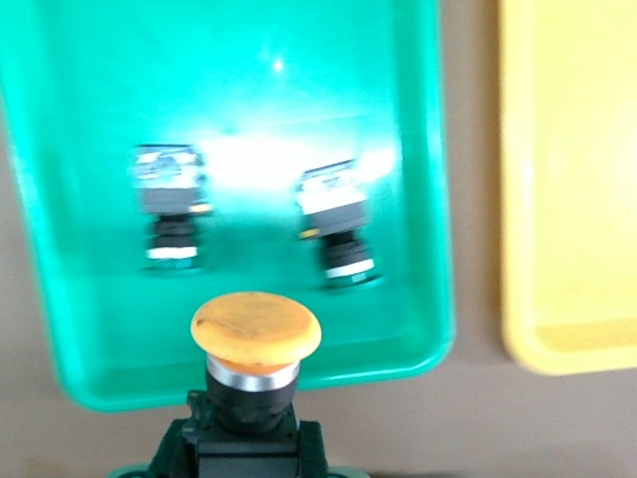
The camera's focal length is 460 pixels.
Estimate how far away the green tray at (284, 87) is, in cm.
27.5
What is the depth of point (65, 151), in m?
0.285
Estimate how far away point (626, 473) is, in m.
0.340
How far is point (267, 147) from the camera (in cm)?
29.0
